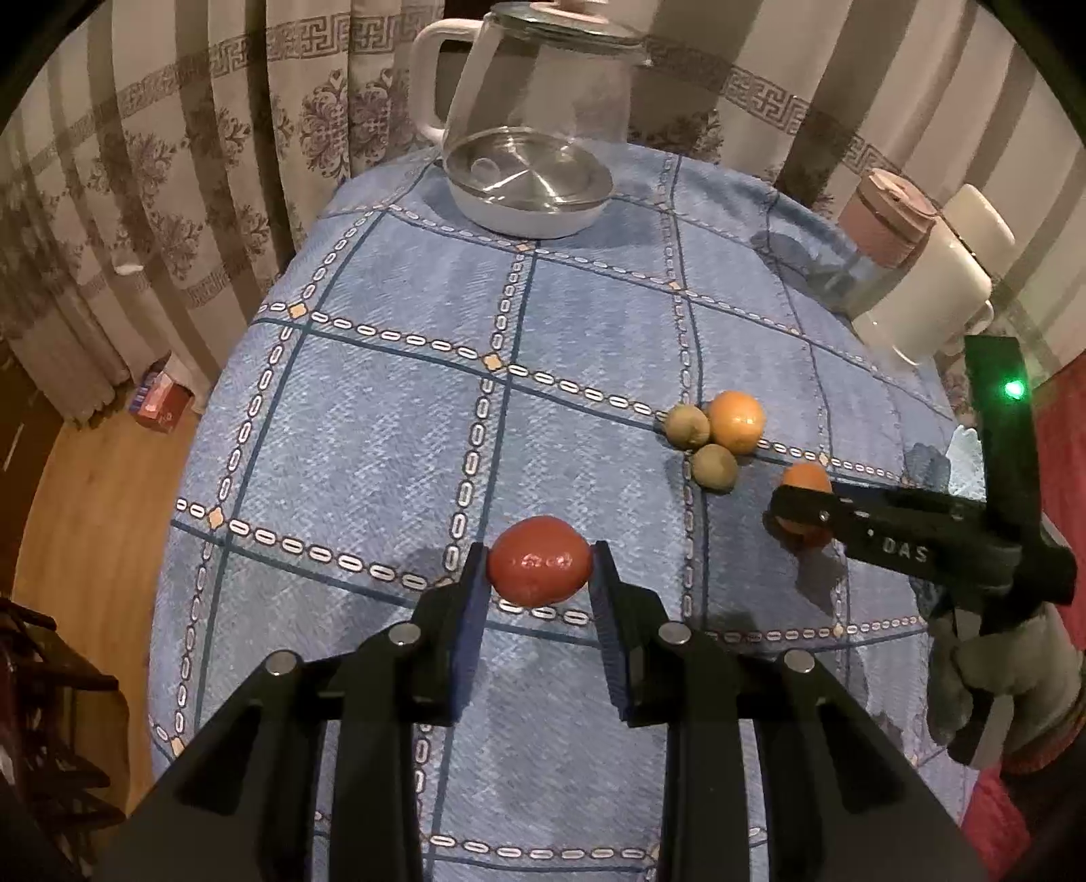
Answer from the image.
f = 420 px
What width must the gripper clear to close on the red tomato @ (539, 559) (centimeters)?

2.9 cm

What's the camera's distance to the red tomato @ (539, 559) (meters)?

0.111 m

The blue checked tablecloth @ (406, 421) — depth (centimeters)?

21.2 cm

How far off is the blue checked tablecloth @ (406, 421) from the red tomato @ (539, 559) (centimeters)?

13.0 cm

